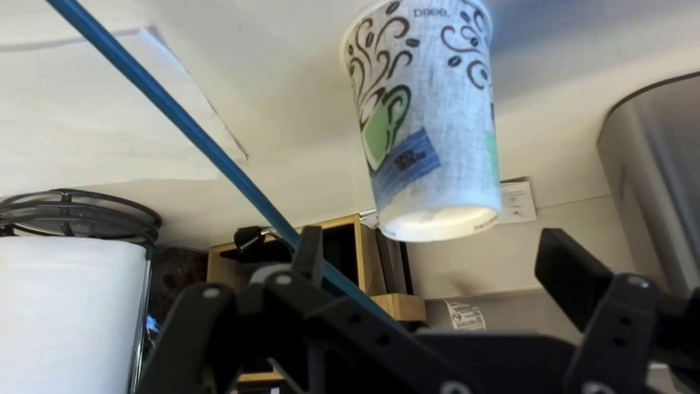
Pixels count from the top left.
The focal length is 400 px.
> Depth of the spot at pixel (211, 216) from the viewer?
49.1 cm
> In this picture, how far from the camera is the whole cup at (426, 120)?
20.2 cm
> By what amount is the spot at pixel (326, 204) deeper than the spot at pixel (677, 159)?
20.5 cm
